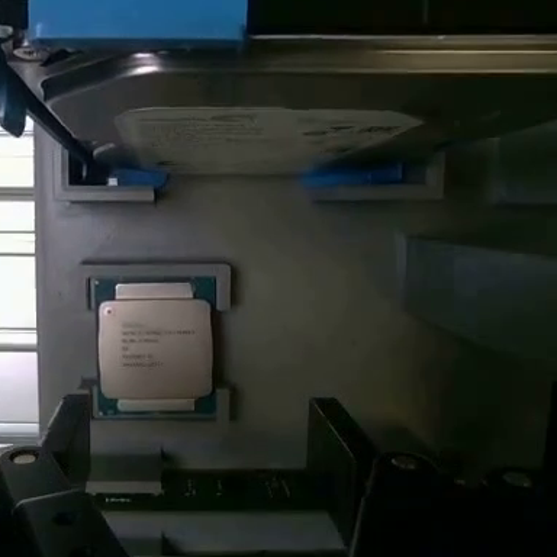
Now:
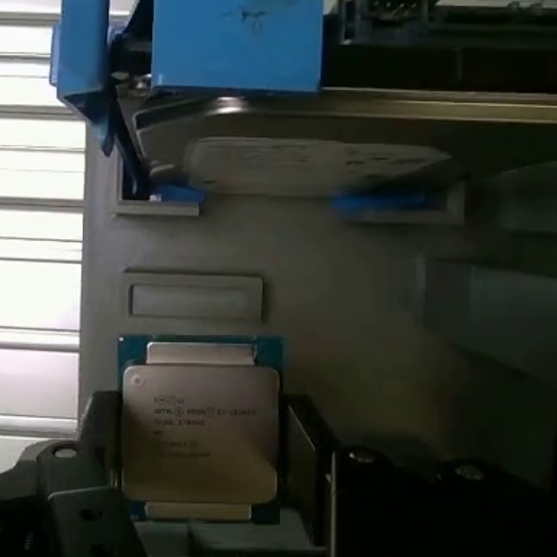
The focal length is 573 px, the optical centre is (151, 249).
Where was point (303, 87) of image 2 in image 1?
[226, 35]
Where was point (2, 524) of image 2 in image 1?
on the gripper
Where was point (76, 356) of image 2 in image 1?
[34, 355]
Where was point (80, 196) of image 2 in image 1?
[30, 183]
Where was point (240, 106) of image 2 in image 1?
[159, 65]
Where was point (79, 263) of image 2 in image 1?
[33, 255]
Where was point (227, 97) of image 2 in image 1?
[140, 54]
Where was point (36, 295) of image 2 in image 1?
out of view
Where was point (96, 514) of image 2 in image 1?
on the gripper
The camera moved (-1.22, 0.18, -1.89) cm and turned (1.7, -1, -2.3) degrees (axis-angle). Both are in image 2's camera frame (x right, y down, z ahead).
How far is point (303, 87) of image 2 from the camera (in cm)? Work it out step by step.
Same point in image 1: (226, 35)
Lens distortion: small
Corrected for the turn = (226, 35) rotated by (-1.7, 1, 2.3) degrees = (243, 57)
Shift in x = 243 - 303 = -60 px
Pixels from centre = 243 - 151 = 92 px
Depth = (focal length * move right - pixels from centre * move ahead) / shift = (573 * (-1.22) - 92 * (-1.89)) / (-60) = (-699.06 - (-173.88)) / (-60) = -525.18 / (-60) = 8.8 cm
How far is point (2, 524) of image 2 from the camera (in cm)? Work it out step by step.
Same point in image 1: it moves with the camera, so can't triangulate
Depth ≈ 9.6 cm
